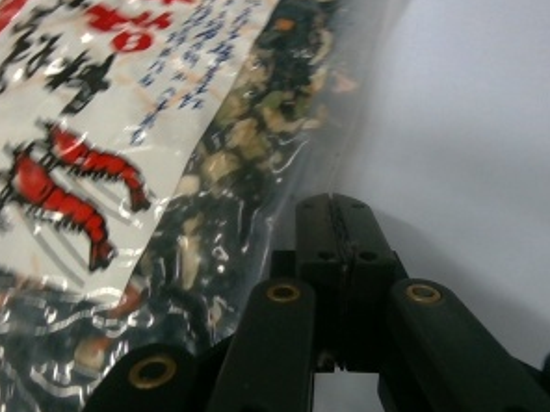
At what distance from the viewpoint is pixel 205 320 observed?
0.316ft

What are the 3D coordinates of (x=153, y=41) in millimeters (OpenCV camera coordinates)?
(-43, -58, 144)

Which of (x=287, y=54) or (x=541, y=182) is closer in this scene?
(x=541, y=182)

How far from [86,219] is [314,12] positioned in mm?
104

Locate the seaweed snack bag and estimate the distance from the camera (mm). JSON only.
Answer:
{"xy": [73, 175], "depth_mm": 119}

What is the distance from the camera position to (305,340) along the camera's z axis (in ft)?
0.20

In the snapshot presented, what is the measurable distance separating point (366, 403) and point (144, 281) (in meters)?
0.06

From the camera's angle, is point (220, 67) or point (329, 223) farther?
point (220, 67)

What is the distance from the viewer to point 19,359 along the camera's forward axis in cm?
9.8

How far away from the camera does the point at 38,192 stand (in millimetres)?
117

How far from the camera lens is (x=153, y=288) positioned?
4.05 inches

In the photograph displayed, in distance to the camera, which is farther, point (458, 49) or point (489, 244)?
point (458, 49)

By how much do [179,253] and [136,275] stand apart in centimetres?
1.2

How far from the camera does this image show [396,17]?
0.14 meters

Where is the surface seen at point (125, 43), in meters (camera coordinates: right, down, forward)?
(-0.051, -0.055, 0.139)

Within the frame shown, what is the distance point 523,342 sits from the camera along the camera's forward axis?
0.09 m

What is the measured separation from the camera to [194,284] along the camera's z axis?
3.99 inches

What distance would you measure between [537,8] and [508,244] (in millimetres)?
84
